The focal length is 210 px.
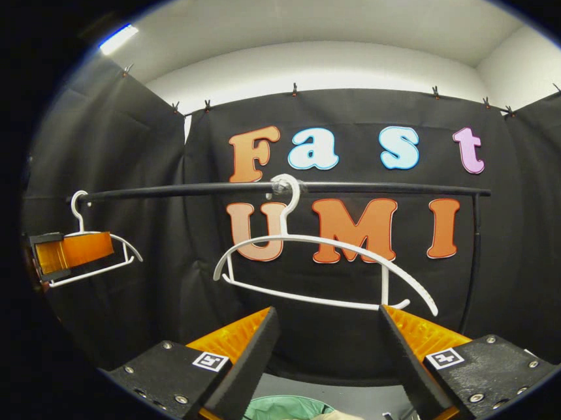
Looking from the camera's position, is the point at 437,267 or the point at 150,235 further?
the point at 150,235

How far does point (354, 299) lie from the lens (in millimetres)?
832

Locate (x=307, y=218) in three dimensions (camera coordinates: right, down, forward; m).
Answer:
(0.121, 0.045, 0.938)

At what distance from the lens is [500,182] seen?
1.943 feet

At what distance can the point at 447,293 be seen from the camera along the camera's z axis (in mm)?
662

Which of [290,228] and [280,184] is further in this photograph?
[290,228]

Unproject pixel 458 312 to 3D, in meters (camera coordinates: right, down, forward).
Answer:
(0.838, 0.594, 0.623)

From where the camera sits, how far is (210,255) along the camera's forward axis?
41.58 inches

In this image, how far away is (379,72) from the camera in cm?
95.4

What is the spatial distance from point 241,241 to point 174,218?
0.398 m

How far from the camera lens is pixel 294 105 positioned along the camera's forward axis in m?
1.035

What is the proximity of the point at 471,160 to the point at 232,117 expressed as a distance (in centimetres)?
136.2

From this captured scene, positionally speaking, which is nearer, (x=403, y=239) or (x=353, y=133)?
(x=403, y=239)

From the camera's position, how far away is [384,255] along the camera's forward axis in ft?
2.610

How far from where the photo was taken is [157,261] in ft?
3.066

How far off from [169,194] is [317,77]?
1.249 metres

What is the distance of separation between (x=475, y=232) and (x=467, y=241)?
57.7 cm
